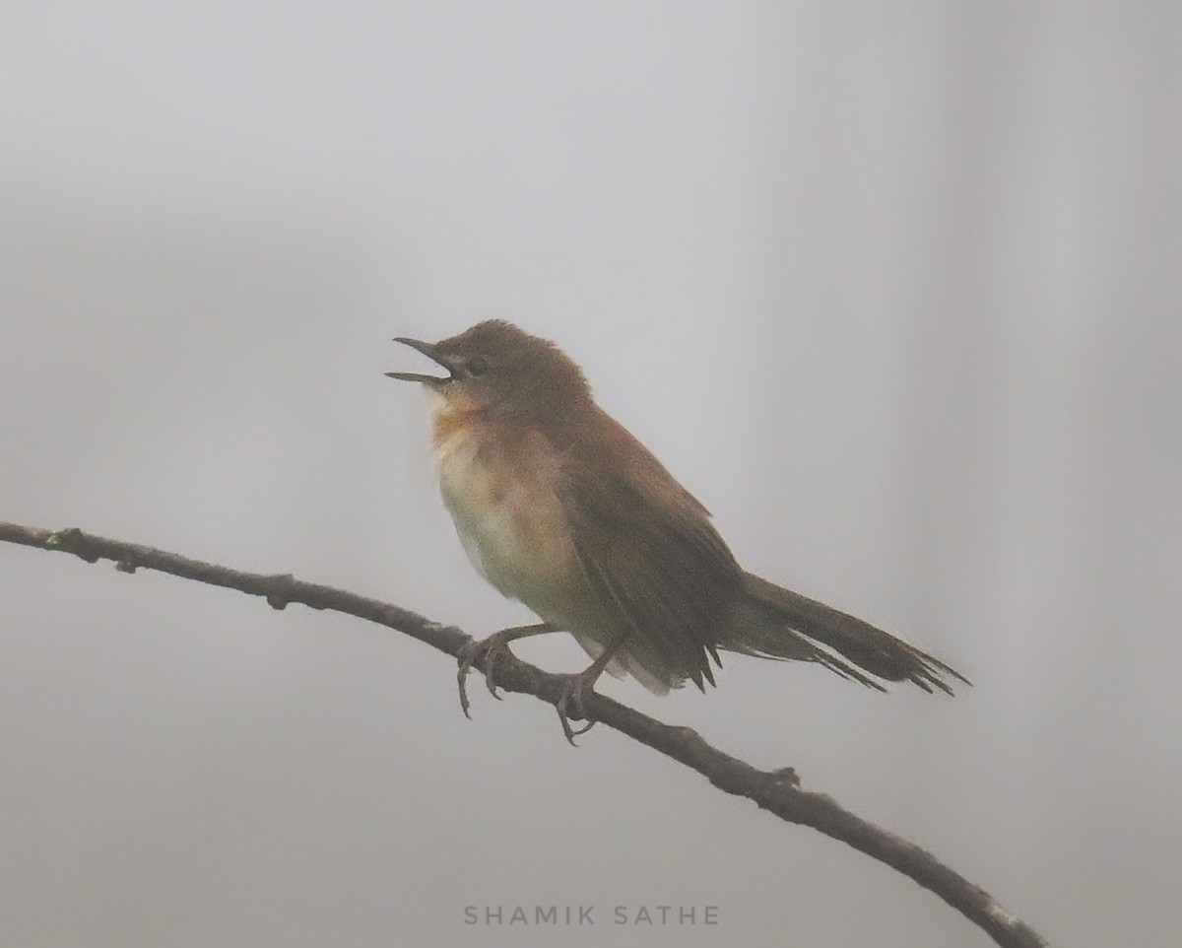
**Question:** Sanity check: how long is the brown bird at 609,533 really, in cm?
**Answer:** My estimate is 16.5 centimeters.

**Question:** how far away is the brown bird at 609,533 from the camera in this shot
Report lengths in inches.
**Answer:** Somewhere near 20.6 inches.

